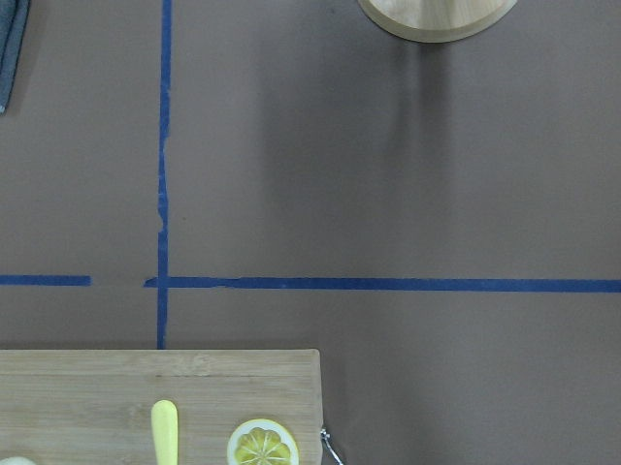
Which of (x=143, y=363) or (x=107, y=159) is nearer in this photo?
(x=143, y=363)

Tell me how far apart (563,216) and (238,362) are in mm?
287

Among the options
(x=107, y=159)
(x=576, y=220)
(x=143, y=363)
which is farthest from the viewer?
(x=107, y=159)

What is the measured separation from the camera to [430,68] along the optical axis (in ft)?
1.225

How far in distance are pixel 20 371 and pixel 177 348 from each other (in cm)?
14.8

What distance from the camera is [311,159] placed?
1.271 feet

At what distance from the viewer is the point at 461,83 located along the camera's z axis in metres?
0.369

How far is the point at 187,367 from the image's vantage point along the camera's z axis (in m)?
0.382

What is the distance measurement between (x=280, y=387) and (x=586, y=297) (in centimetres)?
25.1

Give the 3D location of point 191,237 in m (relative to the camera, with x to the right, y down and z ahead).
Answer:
(-0.108, 0.006, 0.404)

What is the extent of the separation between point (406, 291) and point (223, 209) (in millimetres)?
173

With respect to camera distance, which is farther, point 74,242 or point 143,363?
point 74,242

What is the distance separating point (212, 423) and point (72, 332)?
16.3 cm

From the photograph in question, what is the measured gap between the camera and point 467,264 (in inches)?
14.27

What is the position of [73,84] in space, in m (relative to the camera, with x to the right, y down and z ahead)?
(-0.229, -0.141, 0.430)

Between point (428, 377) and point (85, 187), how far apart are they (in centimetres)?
35.2

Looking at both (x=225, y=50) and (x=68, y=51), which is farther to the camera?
(x=68, y=51)

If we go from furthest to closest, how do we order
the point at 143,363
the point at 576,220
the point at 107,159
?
the point at 107,159 > the point at 143,363 > the point at 576,220

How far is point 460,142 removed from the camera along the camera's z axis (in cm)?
36.7

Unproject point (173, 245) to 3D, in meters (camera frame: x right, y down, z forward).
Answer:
(-0.125, 0.013, 0.406)

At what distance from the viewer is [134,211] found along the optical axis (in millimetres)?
414

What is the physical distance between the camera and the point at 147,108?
1.363ft

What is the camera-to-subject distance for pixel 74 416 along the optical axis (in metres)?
0.398
